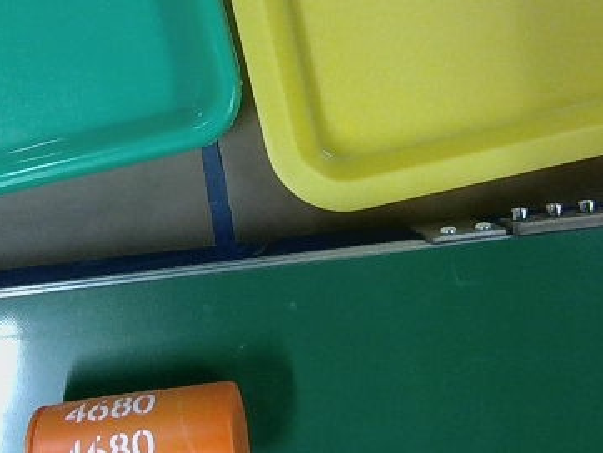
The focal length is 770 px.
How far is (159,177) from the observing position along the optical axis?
15.22 inches

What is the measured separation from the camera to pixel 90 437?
304 mm

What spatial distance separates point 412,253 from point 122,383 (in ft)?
0.442

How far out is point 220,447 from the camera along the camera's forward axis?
298 millimetres

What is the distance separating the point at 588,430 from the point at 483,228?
99 millimetres

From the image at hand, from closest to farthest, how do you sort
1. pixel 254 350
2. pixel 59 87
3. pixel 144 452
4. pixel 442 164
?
pixel 144 452 < pixel 254 350 < pixel 442 164 < pixel 59 87

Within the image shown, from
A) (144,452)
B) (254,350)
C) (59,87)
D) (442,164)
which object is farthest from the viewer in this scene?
(59,87)

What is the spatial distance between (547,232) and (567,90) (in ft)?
0.316

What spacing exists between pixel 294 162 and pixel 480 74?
0.104 m

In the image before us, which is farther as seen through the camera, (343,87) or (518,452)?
(343,87)

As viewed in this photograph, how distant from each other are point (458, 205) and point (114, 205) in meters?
0.172

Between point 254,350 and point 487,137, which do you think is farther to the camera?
point 487,137

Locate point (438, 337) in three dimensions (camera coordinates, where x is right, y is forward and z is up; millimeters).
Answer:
(58, 326, -47)

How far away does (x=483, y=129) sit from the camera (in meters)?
0.381

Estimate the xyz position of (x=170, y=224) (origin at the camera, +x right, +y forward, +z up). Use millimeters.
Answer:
(-65, 389, 1)

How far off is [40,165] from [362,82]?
157 mm

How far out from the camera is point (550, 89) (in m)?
0.380

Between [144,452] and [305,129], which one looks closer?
[144,452]

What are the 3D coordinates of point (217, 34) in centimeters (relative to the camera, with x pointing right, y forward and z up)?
(-3.8, 35.5, 8.7)

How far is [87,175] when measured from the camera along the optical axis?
0.386 metres

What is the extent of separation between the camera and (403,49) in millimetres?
379

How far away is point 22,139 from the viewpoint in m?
0.383

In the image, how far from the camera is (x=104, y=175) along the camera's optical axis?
0.387 meters
